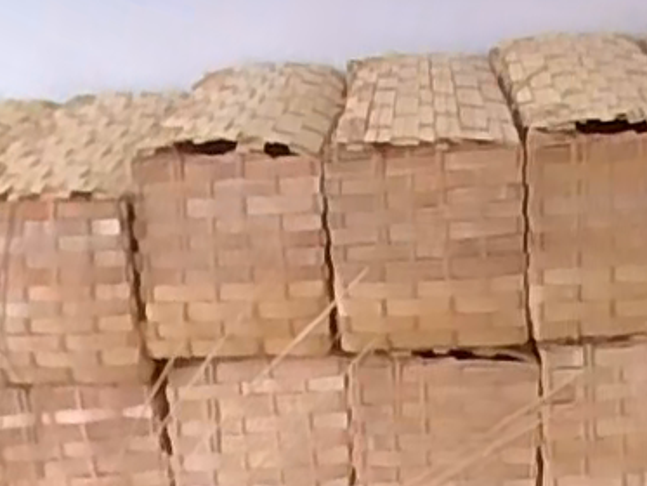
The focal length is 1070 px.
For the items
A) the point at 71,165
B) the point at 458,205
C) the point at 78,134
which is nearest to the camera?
the point at 458,205

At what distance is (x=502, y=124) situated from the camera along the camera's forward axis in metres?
1.026

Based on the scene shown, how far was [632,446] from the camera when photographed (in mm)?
1026

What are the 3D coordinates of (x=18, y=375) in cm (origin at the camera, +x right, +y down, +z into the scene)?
(-31.0, 13.5, 109.6)

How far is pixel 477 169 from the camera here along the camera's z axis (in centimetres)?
97.5

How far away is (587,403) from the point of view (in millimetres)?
1030

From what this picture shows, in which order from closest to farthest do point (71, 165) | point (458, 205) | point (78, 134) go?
point (458, 205) → point (71, 165) → point (78, 134)

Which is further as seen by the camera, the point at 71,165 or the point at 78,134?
the point at 78,134

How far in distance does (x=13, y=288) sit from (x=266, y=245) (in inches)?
10.23

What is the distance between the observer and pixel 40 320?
1070 mm

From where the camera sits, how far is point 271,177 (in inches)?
39.83

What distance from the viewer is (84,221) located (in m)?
1.036

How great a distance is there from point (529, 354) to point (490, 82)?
1.000 feet

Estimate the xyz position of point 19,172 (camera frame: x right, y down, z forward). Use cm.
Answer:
(-31.1, -7.2, 110.3)

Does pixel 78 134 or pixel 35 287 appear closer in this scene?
pixel 35 287

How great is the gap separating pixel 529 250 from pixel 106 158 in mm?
452

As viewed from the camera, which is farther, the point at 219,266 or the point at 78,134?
the point at 78,134

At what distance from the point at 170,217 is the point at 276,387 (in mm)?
203

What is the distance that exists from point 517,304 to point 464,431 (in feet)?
0.488

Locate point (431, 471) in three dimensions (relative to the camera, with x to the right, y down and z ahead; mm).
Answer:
(109, 230, 1077)

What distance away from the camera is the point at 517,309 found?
3.290 feet

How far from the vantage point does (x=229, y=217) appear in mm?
1027

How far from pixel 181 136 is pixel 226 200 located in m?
0.078
